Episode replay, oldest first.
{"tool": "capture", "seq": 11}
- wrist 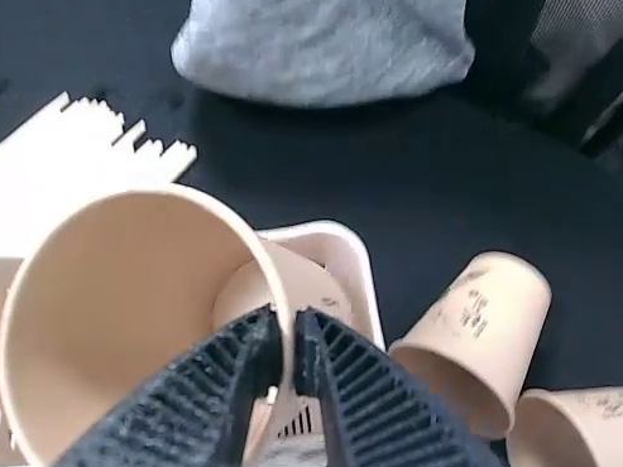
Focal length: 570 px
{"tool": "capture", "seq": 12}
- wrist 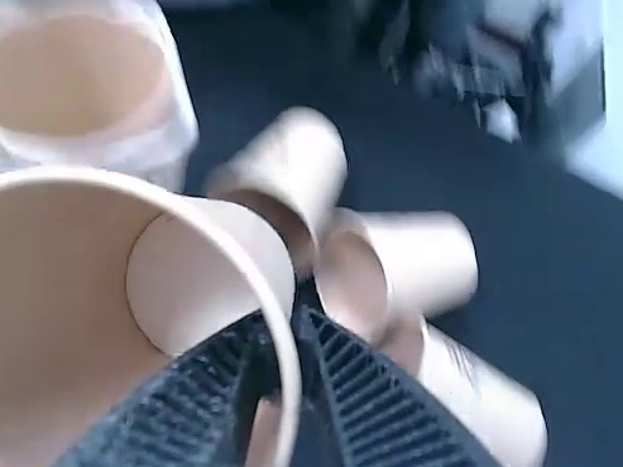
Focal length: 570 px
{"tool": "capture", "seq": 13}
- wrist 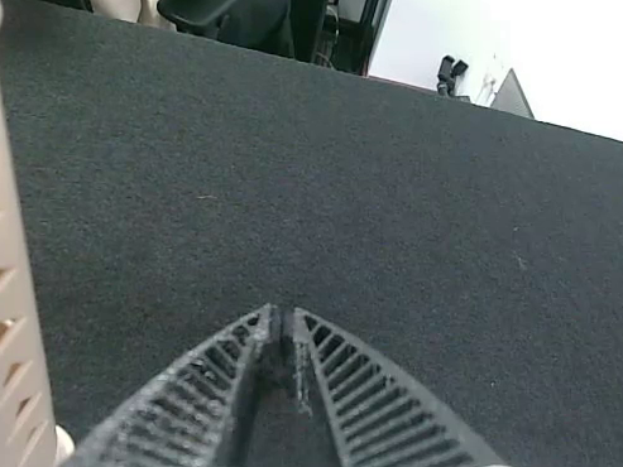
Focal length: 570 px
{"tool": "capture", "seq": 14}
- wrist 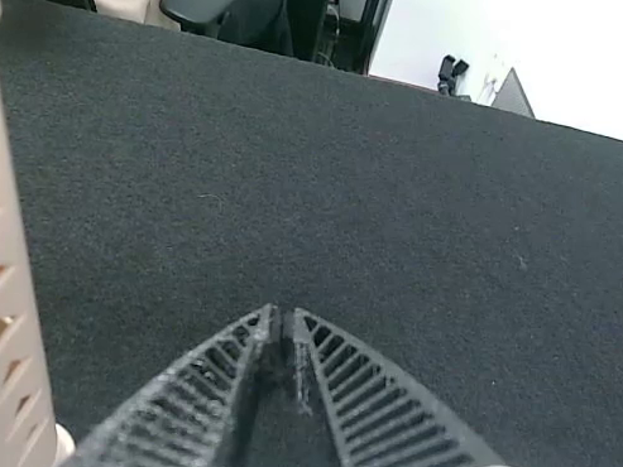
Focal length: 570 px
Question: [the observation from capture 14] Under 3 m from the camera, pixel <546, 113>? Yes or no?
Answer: yes

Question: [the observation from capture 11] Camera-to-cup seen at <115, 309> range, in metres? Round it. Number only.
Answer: 0.19

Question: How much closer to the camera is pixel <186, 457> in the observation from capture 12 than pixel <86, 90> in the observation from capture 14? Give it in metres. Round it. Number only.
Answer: 0.28

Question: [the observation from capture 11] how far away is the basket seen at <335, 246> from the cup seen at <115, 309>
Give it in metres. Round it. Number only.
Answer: 0.11

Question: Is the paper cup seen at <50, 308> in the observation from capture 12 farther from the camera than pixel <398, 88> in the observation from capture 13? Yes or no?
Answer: no

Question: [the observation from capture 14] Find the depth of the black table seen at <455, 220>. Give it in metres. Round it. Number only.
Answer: 0.37

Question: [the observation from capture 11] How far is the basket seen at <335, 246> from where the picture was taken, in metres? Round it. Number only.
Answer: 0.27

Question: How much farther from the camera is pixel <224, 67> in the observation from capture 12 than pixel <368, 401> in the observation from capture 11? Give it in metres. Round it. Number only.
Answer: 0.39

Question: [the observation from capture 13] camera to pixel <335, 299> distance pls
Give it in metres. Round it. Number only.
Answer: 0.30

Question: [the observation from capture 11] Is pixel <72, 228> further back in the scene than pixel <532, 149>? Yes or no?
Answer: no

